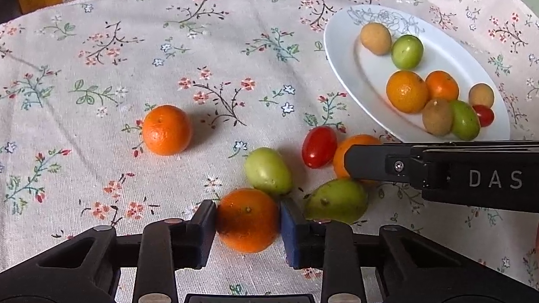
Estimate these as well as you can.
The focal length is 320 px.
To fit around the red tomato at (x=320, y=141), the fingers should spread 2.2 cm.
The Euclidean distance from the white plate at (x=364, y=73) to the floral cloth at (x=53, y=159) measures 24.3 cm.
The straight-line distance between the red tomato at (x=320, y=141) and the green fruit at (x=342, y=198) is 4.3 cm.
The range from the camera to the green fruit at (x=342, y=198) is 16.5 cm.
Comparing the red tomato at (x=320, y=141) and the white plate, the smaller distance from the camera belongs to the red tomato.
